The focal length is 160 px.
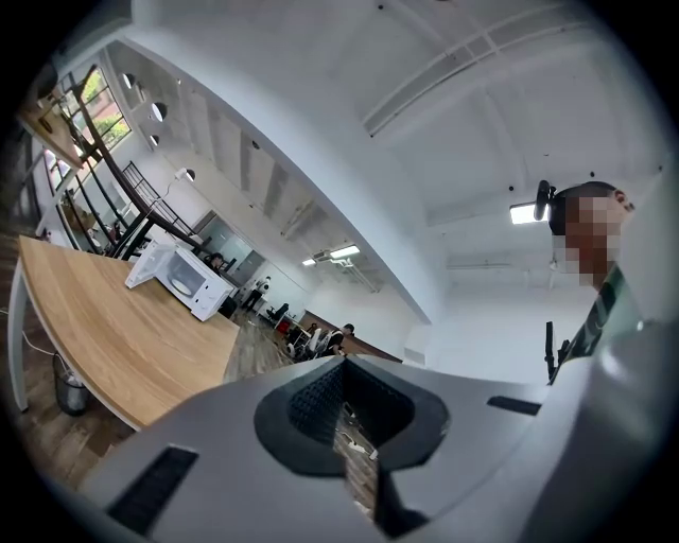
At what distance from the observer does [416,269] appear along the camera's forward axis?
6.865 feet

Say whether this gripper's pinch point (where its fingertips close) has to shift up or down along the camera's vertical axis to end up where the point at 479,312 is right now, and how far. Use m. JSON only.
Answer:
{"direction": "down", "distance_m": 0.507}

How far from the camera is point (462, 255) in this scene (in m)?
2.31

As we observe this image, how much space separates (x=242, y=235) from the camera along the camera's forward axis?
569.2cm

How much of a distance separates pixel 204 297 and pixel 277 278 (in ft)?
18.00

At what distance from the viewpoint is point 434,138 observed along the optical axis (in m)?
1.38

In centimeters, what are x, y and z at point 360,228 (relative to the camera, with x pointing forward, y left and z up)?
(160.3, -19.1, 48.2)

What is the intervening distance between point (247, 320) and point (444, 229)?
5.25 meters

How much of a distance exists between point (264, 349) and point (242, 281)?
379.0 cm

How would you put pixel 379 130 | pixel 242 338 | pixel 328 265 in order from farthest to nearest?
pixel 328 265, pixel 242 338, pixel 379 130

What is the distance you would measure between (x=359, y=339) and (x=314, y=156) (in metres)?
3.51

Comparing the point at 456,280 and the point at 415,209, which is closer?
the point at 415,209

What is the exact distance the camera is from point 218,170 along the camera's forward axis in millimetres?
4954

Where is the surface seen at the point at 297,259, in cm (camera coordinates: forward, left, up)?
(655.2, 183.0, 67.8)

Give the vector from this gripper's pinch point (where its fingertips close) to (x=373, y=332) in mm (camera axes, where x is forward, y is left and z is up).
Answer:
(3302, -708, -1207)

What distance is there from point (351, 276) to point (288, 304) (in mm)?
2831

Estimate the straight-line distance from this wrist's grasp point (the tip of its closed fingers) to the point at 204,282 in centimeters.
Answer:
107.0

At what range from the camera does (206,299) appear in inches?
30.34

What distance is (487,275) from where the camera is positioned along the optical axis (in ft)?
6.76

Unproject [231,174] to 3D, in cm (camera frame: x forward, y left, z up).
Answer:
(476.3, 411.1, 380.2)

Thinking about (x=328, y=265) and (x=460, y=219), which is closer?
(x=460, y=219)

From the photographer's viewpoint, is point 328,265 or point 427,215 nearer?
point 427,215

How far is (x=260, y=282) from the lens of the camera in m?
5.35

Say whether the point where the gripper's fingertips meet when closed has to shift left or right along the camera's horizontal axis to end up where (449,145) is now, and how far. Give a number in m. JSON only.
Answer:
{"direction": "right", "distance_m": 1.234}

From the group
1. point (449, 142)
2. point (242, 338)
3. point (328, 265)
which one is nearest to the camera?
point (449, 142)

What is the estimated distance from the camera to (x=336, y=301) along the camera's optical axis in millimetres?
5235

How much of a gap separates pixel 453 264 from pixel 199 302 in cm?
323.1
